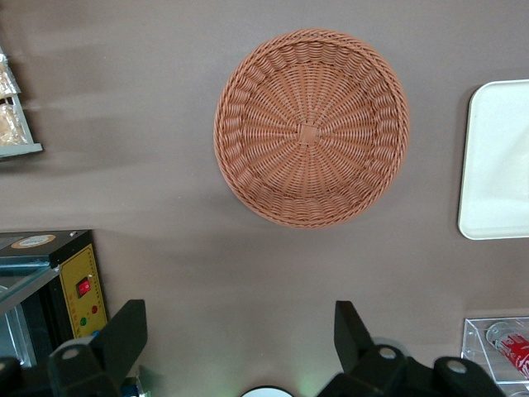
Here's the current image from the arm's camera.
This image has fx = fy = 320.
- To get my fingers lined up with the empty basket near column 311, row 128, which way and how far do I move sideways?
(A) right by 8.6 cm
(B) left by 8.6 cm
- (A)
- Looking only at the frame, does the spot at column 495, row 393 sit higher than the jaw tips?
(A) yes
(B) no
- (B)
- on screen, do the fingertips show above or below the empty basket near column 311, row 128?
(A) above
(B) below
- (B)
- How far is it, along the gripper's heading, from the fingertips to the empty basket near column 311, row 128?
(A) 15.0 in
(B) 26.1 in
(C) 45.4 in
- (A)
